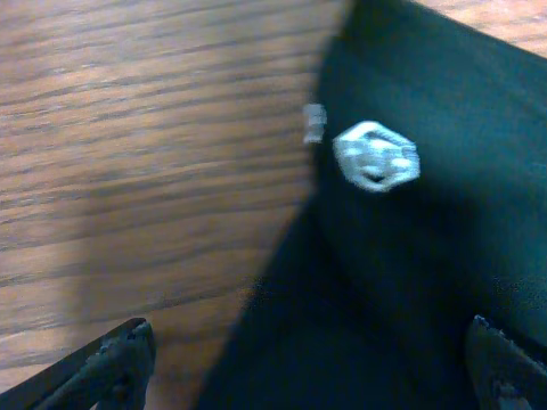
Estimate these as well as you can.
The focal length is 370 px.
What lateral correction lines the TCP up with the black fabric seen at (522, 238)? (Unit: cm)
The lateral move that lines the hand up with the black fabric seen at (522, 238) is 5.9 cm to the right.
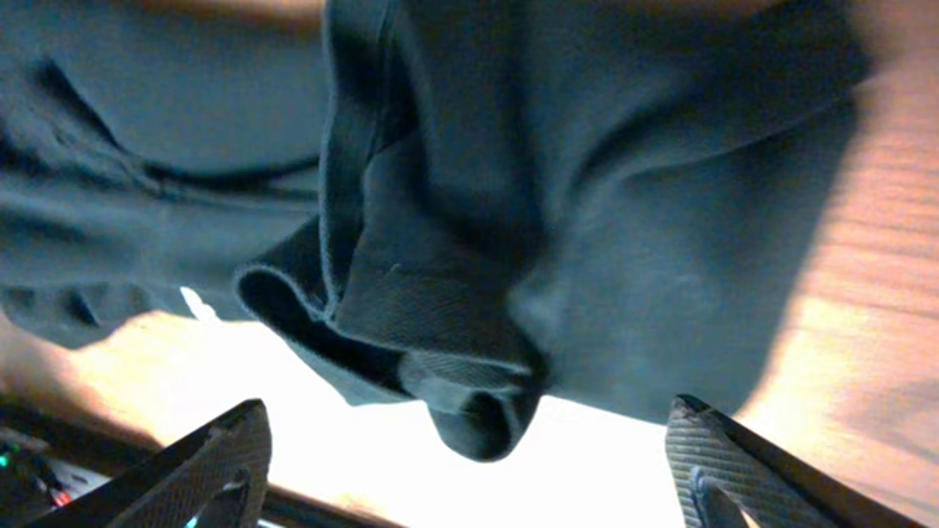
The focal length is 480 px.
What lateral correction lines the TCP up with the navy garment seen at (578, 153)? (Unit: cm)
The lateral move that lines the hand up with the navy garment seen at (578, 153) is 3.6 cm to the right.
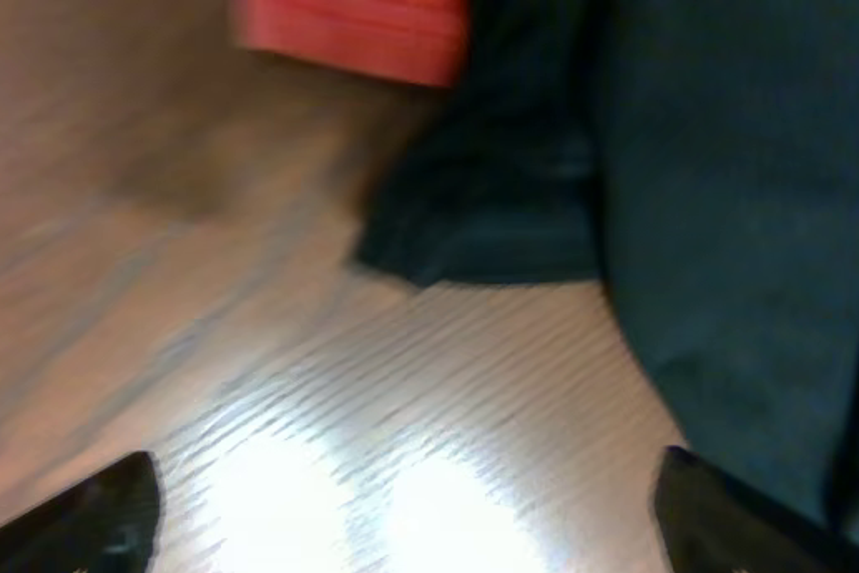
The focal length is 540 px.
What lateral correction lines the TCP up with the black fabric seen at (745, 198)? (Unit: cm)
The lateral move that lines the hand up with the black fabric seen at (745, 198) is 9.6 cm to the right.
